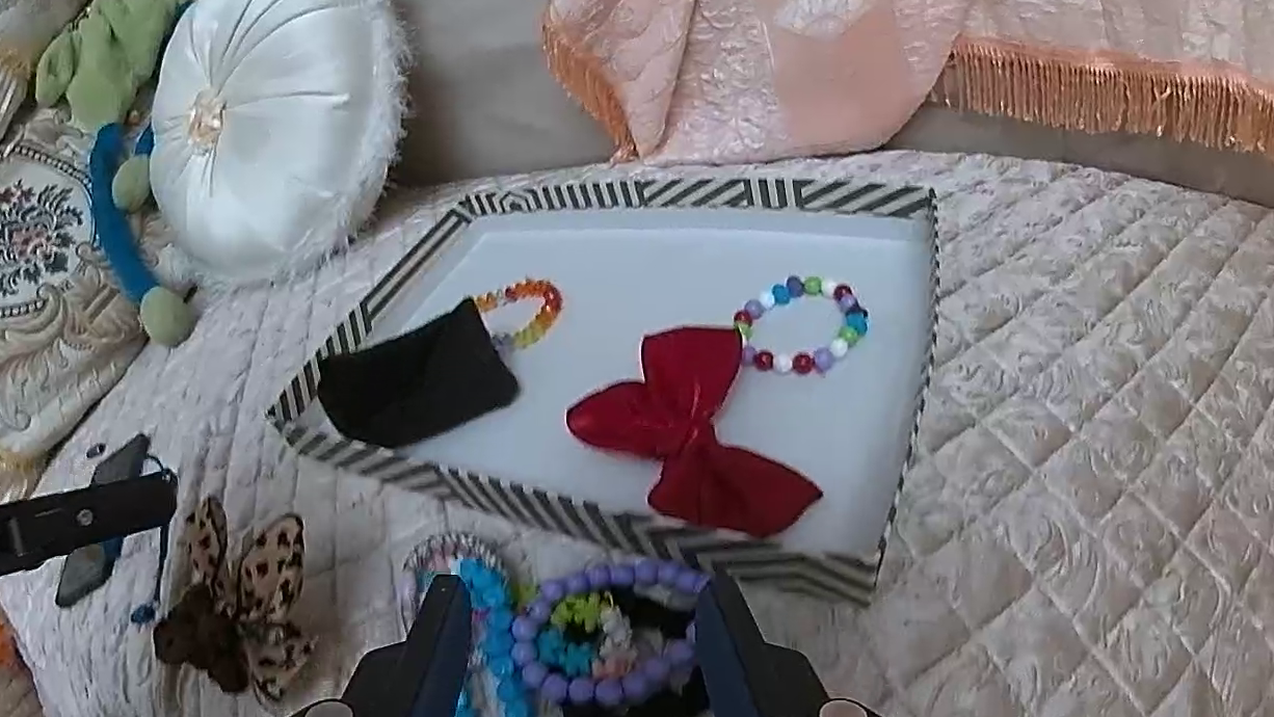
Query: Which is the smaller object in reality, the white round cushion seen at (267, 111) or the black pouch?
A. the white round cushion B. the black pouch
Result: B.
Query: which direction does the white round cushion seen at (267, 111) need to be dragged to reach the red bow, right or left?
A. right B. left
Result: A.
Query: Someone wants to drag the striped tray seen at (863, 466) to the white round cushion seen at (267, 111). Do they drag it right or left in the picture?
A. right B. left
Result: B.
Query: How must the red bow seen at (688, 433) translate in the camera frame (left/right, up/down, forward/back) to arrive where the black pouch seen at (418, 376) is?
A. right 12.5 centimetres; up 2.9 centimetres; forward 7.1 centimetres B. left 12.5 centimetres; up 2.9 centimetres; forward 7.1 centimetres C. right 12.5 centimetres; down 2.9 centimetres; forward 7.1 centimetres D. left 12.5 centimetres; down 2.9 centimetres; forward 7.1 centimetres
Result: B.
